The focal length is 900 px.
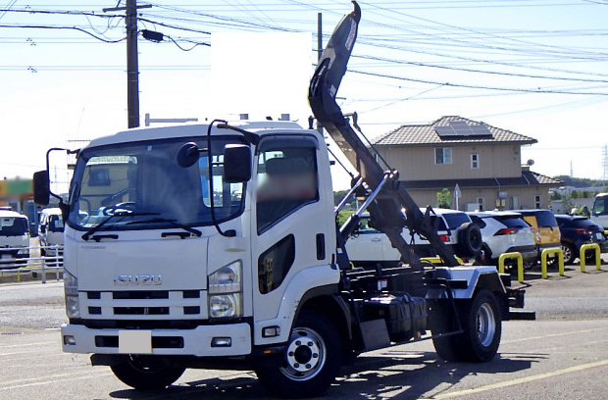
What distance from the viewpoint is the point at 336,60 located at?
37.3 feet

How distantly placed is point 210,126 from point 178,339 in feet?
6.31

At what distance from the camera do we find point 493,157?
5866cm

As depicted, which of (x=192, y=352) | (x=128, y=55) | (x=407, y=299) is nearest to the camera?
(x=192, y=352)

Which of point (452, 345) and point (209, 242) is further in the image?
point (452, 345)

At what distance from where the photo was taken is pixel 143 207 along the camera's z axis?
8375 mm

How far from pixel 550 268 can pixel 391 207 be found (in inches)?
726

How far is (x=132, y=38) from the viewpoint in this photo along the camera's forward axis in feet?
74.4

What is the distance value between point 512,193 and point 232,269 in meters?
52.5

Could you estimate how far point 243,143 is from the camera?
8.28 meters

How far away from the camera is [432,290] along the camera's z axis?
11250 millimetres

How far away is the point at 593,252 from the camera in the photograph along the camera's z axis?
100 feet

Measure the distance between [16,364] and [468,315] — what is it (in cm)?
585

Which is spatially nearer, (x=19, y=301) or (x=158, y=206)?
(x=158, y=206)

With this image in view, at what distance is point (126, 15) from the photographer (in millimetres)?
23109

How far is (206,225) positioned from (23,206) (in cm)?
617

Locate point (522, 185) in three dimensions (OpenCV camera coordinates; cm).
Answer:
(1406, -92, 5797)

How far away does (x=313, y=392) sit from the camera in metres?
8.64

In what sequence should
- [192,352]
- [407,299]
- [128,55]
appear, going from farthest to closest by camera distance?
[128,55]
[407,299]
[192,352]

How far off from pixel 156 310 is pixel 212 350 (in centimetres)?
66

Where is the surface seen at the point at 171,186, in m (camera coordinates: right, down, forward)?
(-1.23, -0.12, 8.30)

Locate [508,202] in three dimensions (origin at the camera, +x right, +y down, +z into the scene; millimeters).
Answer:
(13305, 160, 58531)

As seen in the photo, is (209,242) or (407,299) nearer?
(209,242)
